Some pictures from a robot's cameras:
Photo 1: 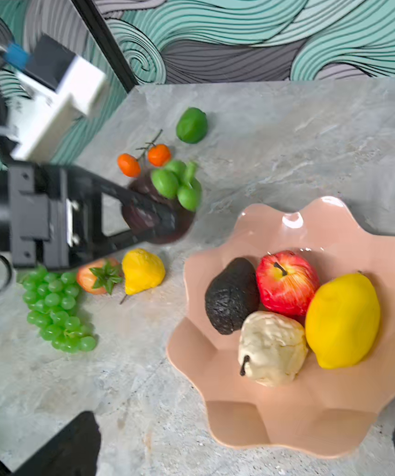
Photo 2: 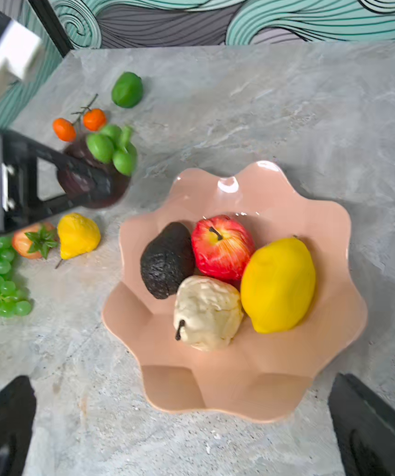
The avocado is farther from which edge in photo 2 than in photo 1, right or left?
right
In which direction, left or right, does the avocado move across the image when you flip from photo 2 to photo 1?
right
